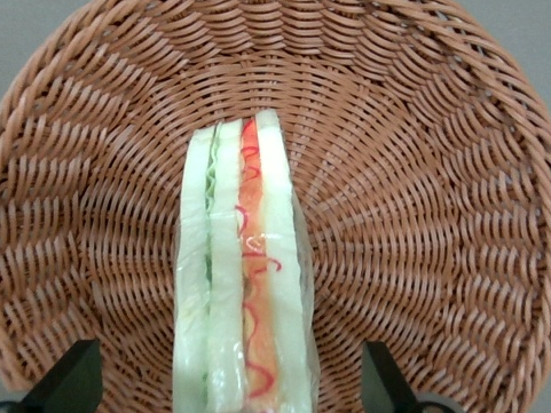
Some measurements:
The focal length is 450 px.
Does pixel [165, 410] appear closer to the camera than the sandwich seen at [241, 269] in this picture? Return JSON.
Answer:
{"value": false}
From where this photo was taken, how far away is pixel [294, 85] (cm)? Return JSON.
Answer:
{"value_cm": 24.2}
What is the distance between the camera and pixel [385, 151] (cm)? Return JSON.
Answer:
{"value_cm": 24.3}
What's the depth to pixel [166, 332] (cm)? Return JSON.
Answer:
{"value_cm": 26.0}
